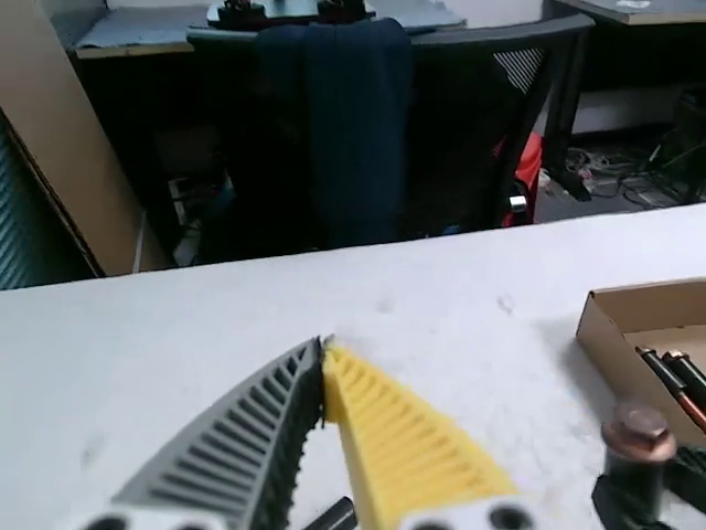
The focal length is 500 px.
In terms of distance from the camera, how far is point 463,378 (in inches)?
15.17

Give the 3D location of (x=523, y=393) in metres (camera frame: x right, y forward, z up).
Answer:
(0.126, 0.372, -0.096)

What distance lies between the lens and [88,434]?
14.19 inches

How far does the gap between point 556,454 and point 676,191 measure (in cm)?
213.3

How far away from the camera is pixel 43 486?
32.8 centimetres

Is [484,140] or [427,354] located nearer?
[427,354]

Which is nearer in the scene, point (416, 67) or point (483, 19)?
point (416, 67)

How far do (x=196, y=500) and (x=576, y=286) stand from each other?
457mm

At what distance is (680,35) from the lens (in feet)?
6.74

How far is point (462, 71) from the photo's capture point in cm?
59.7

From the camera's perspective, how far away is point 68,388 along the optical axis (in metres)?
0.40

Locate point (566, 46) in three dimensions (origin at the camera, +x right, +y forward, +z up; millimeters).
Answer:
(268, 630, 274)

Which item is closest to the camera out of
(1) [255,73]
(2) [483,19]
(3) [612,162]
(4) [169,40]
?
(1) [255,73]

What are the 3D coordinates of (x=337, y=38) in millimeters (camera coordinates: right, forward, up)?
(-17, 514, 233)

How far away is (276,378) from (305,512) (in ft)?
0.76

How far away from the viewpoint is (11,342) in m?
0.45

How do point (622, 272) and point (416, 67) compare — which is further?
point (416, 67)

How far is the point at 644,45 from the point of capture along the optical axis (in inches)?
81.35

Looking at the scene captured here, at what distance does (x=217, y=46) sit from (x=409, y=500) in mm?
598

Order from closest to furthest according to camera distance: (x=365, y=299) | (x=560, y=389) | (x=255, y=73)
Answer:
(x=560, y=389), (x=365, y=299), (x=255, y=73)

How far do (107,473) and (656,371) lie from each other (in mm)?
390

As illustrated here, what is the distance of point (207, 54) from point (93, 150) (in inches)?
36.44

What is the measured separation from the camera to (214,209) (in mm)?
893
